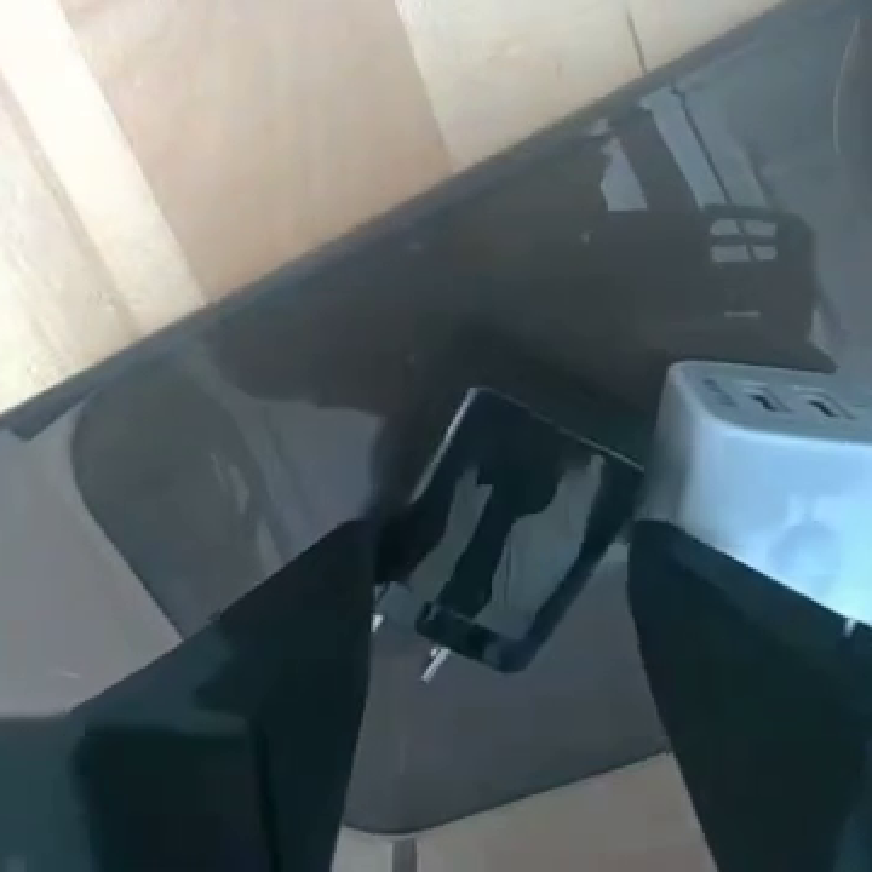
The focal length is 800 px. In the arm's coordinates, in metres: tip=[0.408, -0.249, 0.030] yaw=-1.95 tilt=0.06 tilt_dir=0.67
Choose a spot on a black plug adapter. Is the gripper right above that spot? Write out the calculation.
Black plug adapter: pixel (505, 555)
Spot straight below the gripper: (487, 553)
Offset right in the image: about 0.002 m
Offset up in the image: about 0.000 m
Image right, in the arm's axes = (cos(yaw), sin(yaw)) = (cos(-1.95), sin(-1.95)) = (-0.370, -0.929)
Image up, in the arm's axes = (-sin(yaw), cos(yaw)) = (0.929, -0.370)
Move = offset right * image right + offset up * image up = 0.002 * (-0.370, -0.929) + 0.000 * (0.929, -0.370) = (-0.001, -0.002) m
Goal = tip + move = (0.408, -0.249) + (-0.001, -0.002) = (0.407, -0.251) m
Length of the move = sqrt((-0.001)^2 + (-0.002)^2) = 0.002 m
Lined up (within 0.02 m)? 0.002 < 0.02, so yes
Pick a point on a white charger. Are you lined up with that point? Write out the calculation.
White charger: pixel (798, 485)
Spot straight below the gripper: (487, 553)
Offset right in the image: about 0.038 m
Offset up in the image: about 0.014 m
Image right, in the arm's axes = (cos(yaw), sin(yaw)) = (cos(-1.95), sin(-1.95)) = (-0.370, -0.929)
Image up, in the arm's axes = (-sin(yaw), cos(yaw)) = (0.929, -0.370)
Move = offset right * image right + offset up * image up = 0.038 * (-0.370, -0.929) + 0.014 * (0.929, -0.370) = (-0.001, -0.040) m
Goal = tip + move = (0.408, -0.249) + (-0.001, -0.040) = (0.407, -0.289) m
Length of the move = sqrt((-0.001)^2 + (-0.040)^2) = 0.040 m
Lined up (within 0.02 m)? 0.040 >= 0.02, so no
